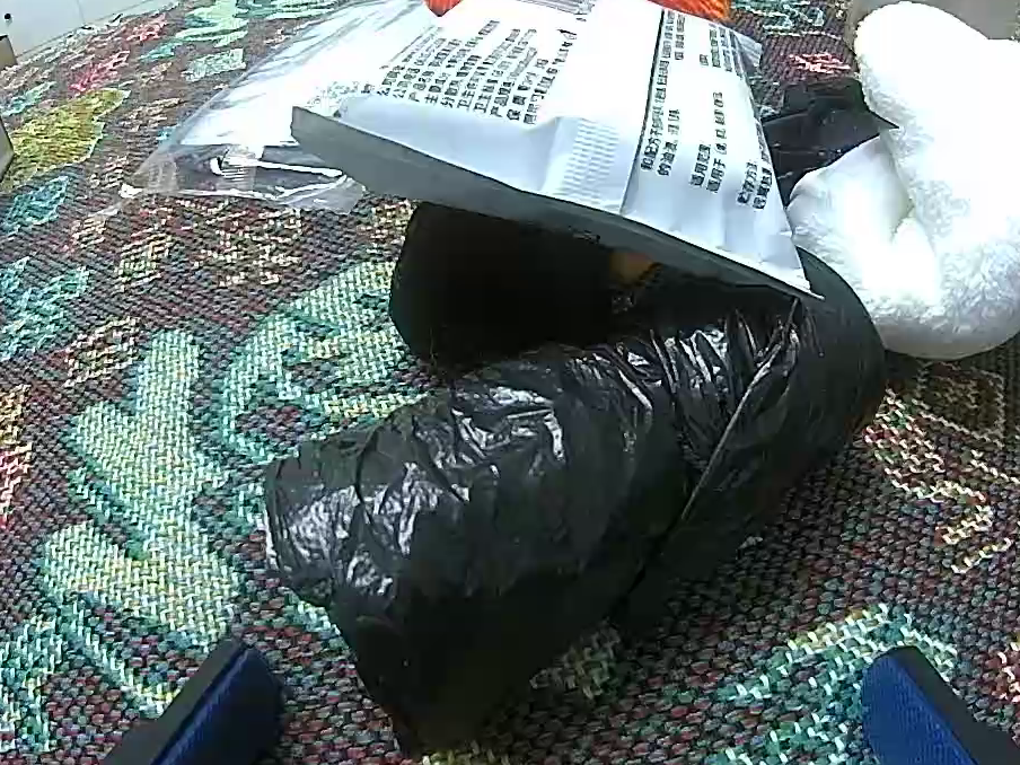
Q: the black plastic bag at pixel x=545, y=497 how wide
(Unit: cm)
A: around 4.2 cm
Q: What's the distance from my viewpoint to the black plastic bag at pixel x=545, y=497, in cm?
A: around 8.8 cm
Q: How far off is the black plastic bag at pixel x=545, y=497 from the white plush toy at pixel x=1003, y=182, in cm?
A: around 11.0 cm
